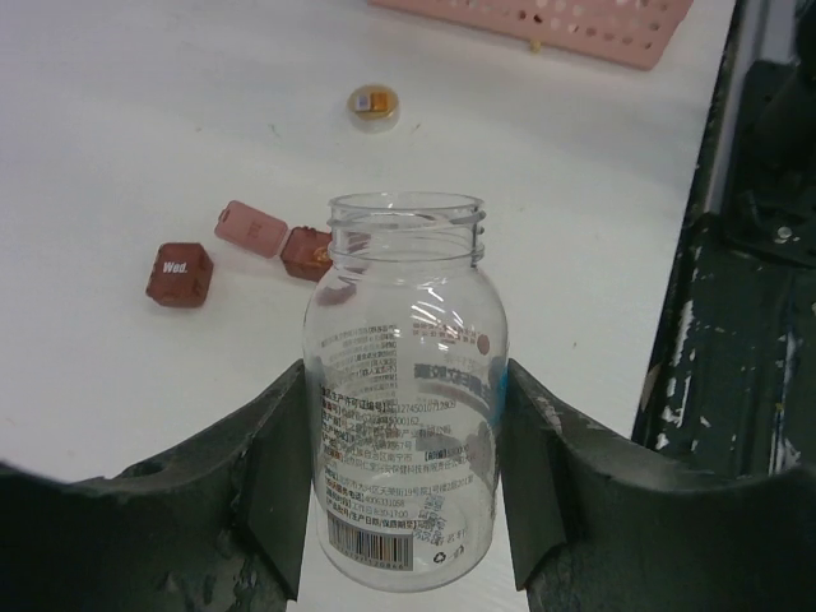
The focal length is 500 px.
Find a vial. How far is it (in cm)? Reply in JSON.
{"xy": [406, 356], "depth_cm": 10.4}
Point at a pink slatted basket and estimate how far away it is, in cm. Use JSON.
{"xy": [627, 32], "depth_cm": 39.2}
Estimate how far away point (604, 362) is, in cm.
29.5
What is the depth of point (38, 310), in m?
0.311
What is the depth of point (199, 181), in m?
0.360
